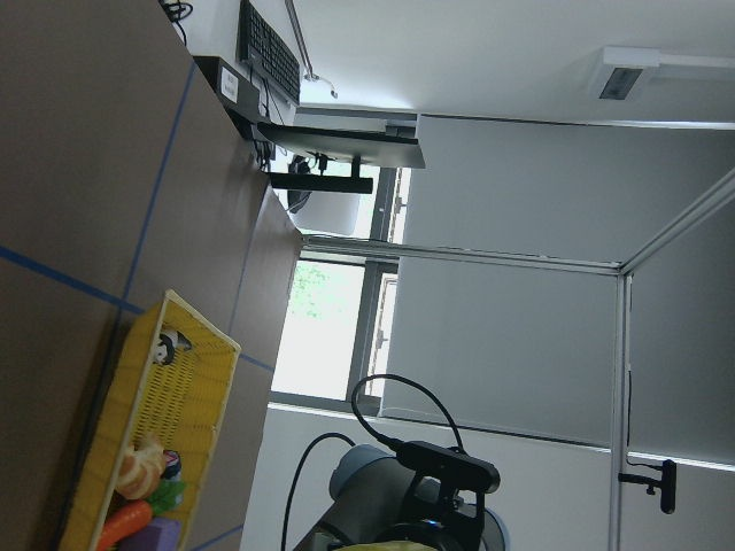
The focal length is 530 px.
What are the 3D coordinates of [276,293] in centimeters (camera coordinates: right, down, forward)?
(-23.6, 4.0, 137.5)

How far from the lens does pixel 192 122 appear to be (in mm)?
838

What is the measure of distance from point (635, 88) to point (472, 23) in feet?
3.024

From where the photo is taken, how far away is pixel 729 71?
248.4cm

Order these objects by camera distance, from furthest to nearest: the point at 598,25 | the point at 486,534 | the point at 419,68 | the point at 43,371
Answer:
the point at 419,68 → the point at 598,25 → the point at 43,371 → the point at 486,534

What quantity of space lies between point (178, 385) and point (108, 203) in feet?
1.160

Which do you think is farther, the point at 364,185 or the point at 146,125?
the point at 364,185

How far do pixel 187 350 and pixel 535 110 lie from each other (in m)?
2.727

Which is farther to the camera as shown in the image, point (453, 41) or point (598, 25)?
point (453, 41)

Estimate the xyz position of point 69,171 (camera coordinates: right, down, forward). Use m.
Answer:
(-0.327, -0.116, 0.583)

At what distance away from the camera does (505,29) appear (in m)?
2.406

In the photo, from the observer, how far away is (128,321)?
728 millimetres

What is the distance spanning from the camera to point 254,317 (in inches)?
48.43

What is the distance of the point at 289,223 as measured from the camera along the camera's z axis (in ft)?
4.692

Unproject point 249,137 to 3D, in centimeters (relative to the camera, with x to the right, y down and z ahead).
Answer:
(-26.1, -31.3, 118.4)

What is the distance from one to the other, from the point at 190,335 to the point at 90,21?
1.517 ft

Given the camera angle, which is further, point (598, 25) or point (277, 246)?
point (598, 25)

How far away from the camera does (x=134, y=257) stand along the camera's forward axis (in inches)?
28.70

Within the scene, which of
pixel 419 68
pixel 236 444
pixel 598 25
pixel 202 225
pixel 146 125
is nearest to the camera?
pixel 146 125

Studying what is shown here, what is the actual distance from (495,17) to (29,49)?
7.330 ft

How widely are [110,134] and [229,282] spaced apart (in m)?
0.456

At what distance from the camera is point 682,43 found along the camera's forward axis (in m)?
2.368

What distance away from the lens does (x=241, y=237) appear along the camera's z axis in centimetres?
110.1
